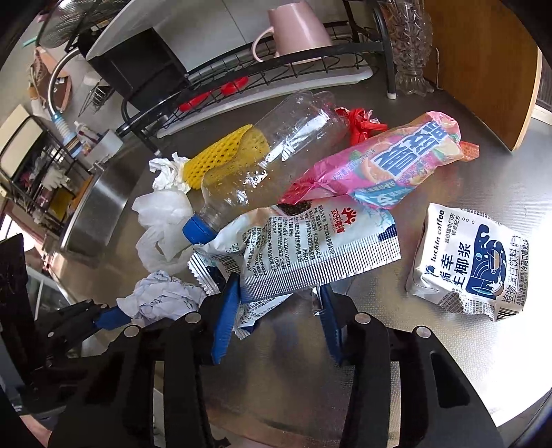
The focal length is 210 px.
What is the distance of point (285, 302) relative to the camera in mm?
133

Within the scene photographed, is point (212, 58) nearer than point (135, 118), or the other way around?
point (135, 118)

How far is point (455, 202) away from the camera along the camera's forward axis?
0.118m

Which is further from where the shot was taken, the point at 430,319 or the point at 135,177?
the point at 135,177

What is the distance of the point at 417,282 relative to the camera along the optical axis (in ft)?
0.295

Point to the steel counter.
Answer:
(466,344)

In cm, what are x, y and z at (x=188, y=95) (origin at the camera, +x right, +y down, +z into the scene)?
(-11.6, -17.4, 22.7)

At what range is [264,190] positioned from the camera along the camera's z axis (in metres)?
0.141

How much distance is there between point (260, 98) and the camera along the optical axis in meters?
0.244

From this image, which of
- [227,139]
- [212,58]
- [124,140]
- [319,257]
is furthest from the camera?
[124,140]

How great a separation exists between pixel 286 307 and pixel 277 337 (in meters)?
0.021

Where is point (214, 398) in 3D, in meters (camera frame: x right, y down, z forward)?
(-0.044, 0.124, 0.111)

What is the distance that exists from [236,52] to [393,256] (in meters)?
0.508

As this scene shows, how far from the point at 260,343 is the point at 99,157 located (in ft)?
2.971

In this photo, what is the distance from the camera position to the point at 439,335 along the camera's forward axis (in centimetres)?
8.6

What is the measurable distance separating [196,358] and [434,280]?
0.111m

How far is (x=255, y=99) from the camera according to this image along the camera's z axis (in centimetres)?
24.3

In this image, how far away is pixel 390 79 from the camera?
0.580 ft
